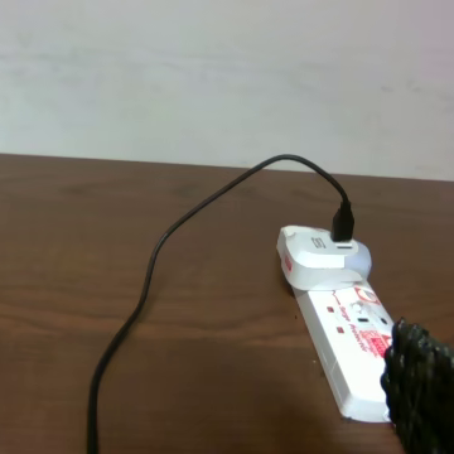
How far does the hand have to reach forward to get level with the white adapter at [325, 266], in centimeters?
About 21 cm.
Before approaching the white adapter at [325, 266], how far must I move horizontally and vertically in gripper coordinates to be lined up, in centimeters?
12 cm to the right, 10 cm down.
